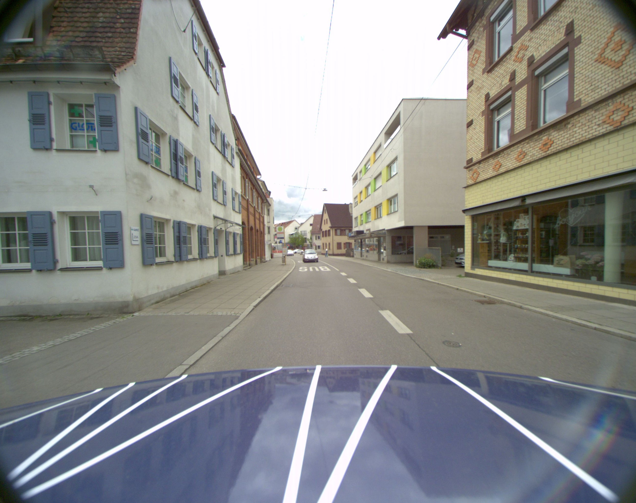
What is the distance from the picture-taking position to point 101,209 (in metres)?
5.14

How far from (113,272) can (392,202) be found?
64.3 ft

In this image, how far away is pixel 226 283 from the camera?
34.1 ft

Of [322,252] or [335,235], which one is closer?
[335,235]

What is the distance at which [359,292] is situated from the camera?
834 cm

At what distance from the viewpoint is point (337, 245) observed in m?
44.9

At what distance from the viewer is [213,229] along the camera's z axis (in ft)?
34.3

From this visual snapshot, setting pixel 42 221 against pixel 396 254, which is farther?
pixel 396 254

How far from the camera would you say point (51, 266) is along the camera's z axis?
5.07 meters

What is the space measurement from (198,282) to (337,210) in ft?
134

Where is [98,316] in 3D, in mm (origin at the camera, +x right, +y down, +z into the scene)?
(-5176, 1472, 5240)

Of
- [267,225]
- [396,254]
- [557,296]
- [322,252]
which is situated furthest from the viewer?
[322,252]

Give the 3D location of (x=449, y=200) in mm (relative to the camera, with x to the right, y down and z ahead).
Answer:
(9799, -3988, 16814)

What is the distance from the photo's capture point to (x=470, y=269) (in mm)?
9771

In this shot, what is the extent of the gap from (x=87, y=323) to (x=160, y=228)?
9.83ft

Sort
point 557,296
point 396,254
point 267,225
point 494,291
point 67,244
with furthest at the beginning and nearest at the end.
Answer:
point 267,225 > point 396,254 > point 494,291 > point 557,296 > point 67,244

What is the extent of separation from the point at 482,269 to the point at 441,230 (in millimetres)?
13084

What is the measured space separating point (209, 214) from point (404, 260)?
1707 cm

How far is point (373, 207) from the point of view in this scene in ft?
81.0

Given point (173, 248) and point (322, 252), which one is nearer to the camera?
point (173, 248)

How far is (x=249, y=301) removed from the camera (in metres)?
7.03

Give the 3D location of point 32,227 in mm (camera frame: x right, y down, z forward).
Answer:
(-6344, -578, 4943)

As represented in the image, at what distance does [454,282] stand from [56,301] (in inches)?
494
